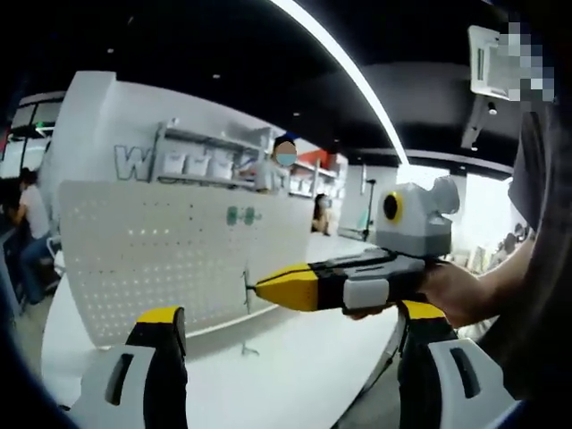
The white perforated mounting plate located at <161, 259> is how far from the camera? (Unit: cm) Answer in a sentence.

Measured from the camera, the white perforated mounting plate located at <161, 259> is 31.2 cm away.

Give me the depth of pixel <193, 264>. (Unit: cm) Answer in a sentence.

The depth of pixel <193, 264> is 36.9 cm.

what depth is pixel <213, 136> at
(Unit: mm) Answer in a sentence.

The range from the camera to pixel <213, 136> is 2167 mm.

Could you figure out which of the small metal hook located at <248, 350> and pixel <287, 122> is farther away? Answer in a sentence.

Comparing how far the small metal hook located at <248, 350> and pixel <287, 122> are from the camera, the farther is pixel <287, 122>.

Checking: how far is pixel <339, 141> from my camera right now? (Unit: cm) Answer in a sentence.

Looking through the camera, pixel <339, 141> is about 430.7 cm away.

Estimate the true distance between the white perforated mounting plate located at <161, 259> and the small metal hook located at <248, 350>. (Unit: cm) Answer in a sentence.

Taking depth into account, the white perforated mounting plate located at <161, 259> and the small metal hook located at <248, 350> are 29.2 cm apart.

